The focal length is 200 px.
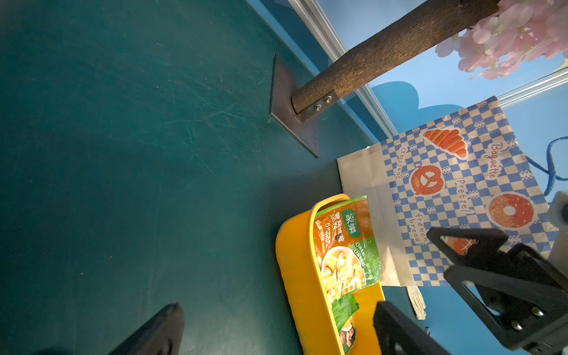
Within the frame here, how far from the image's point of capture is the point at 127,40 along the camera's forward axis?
172 mm

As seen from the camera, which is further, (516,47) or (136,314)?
(516,47)

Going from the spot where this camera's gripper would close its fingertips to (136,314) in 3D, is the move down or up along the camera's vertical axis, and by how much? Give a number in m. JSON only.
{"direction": "down", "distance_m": 0.029}

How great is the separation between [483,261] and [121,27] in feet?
1.445

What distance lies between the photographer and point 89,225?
0.420 ft

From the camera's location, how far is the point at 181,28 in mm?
216

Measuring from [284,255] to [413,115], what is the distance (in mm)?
773

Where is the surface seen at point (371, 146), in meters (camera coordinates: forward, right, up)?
(0.417, 0.191, 0.084)

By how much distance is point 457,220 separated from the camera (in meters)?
0.316

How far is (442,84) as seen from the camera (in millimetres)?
622

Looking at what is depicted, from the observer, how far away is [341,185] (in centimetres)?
44.3

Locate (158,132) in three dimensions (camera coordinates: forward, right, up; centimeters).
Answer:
(17.4, -10.7, 4.7)

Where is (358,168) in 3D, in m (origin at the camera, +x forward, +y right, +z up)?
(0.428, 0.168, 0.043)

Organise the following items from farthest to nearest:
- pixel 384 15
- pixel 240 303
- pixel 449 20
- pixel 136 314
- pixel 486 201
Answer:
pixel 384 15 > pixel 486 201 > pixel 449 20 > pixel 240 303 > pixel 136 314

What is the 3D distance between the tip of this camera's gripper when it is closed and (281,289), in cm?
15.4

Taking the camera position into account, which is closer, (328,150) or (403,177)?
(403,177)

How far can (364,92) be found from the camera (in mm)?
522

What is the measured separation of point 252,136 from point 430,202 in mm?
317

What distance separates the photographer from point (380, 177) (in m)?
0.397

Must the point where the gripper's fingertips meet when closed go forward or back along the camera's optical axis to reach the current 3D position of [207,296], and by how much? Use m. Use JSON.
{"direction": "forward", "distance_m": 0.077}

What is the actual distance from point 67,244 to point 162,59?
0.167 m

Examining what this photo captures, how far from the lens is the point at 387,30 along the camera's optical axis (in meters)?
0.261

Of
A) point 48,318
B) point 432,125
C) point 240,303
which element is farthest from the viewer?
point 432,125

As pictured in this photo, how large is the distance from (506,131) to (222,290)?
0.436 metres

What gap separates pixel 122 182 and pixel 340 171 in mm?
397

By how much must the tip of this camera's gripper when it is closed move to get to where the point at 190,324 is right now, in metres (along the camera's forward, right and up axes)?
(0.063, -0.072, -0.049)

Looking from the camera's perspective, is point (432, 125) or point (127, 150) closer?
point (127, 150)
